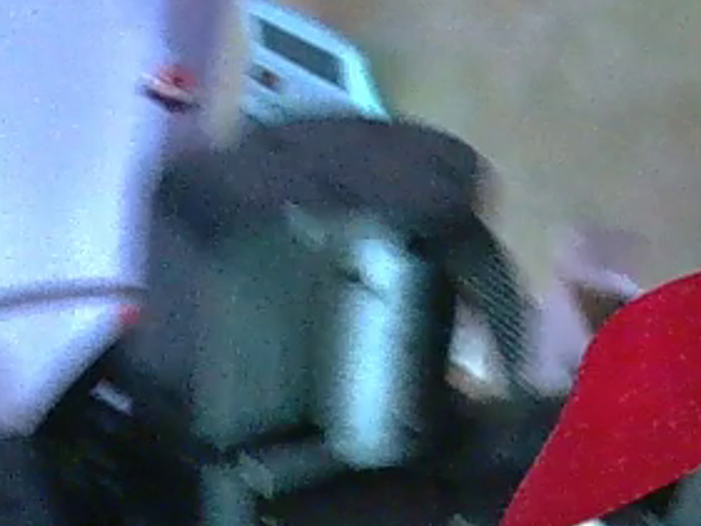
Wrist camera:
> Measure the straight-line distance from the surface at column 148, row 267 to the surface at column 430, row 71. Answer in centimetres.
34.7 centimetres
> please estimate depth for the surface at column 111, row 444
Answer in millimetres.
235 millimetres
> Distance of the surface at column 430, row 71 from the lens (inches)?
20.4 inches
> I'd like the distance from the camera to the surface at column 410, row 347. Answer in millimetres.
192 millimetres
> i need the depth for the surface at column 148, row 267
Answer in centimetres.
19.8 centimetres
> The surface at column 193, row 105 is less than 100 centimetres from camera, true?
Yes
